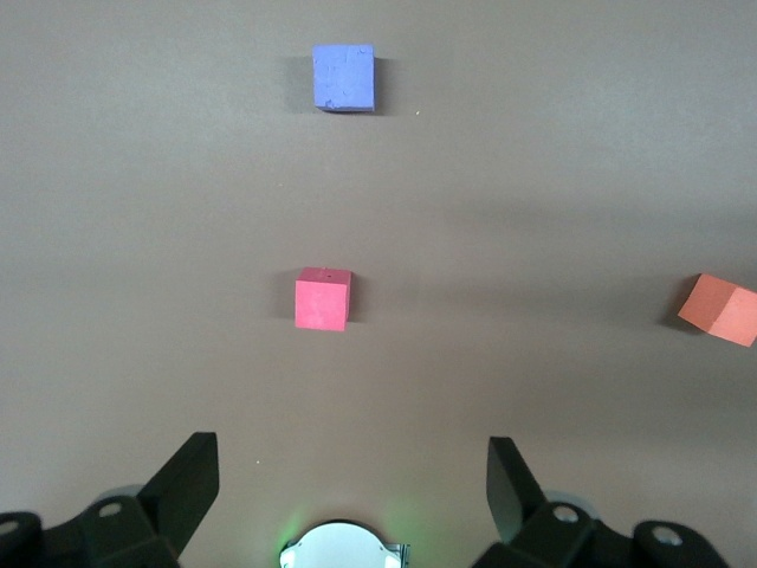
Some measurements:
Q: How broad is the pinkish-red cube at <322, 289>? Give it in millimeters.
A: 61 mm
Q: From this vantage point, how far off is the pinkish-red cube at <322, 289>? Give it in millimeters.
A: 534 mm
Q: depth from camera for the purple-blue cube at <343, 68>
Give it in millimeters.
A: 464 mm
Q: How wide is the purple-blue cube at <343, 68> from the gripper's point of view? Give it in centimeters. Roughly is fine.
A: 6 cm
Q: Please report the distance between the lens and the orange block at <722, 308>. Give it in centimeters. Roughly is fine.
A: 54 cm
